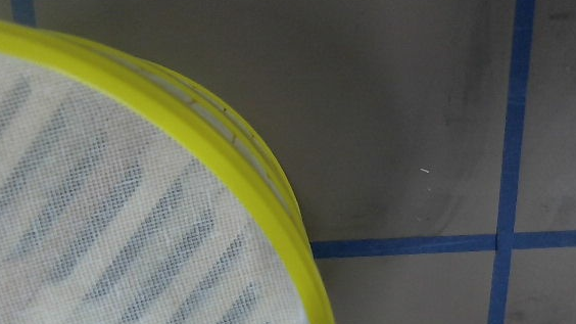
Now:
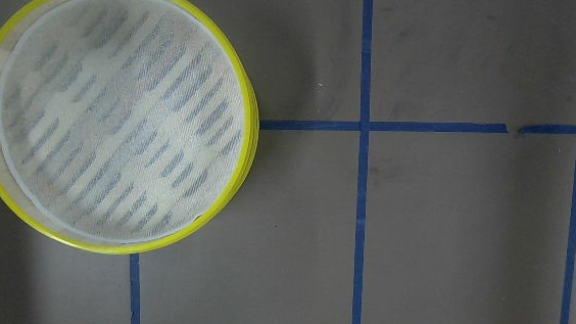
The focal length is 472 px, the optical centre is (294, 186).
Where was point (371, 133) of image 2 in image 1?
[515, 253]
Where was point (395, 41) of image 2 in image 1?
[575, 77]
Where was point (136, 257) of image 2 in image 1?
out of view
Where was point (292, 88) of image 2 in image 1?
[368, 179]
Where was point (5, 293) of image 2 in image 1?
out of view
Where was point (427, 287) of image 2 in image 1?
out of view
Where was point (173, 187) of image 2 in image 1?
out of view
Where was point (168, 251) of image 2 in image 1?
out of view
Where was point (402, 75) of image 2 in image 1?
out of view
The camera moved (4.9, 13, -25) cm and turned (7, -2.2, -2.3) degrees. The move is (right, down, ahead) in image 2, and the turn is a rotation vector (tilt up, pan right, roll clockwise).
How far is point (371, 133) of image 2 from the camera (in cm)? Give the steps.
Match in image 1: (515, 253)
Lens distortion: small
With the camera's turn undone = (515, 253) rotated by (-7, 2.2, 2.3) degrees = (540, 325)
Parallax in y = 325 - 133 = 192 px
Pixels from centre = 325 - 186 = 139 px
Depth = (focal length · move down - pixels from centre · move ahead) / parallax = (472 · 13 - 139 · (-25)) / 192 = (6136 - (-3475)) / 192 = 9611 / 192 = 50.1 cm
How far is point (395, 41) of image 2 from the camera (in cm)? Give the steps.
Match in image 1: (575, 77)
Lens distortion: small
With the camera's turn undone = (575, 77) rotated by (-7, 2.2, 2.3) degrees = (597, 146)
Parallax in x = 597 - 395 = 202 px
Pixels from centre = 597 - 294 = 303 px
Depth = (focal length · move right - pixels from centre · move ahead) / parallax = (472 · 4.9 - 303 · (-25)) / 202 = (2312.8 - (-7575)) / 202 = 9887.8 / 202 = 48.9 cm
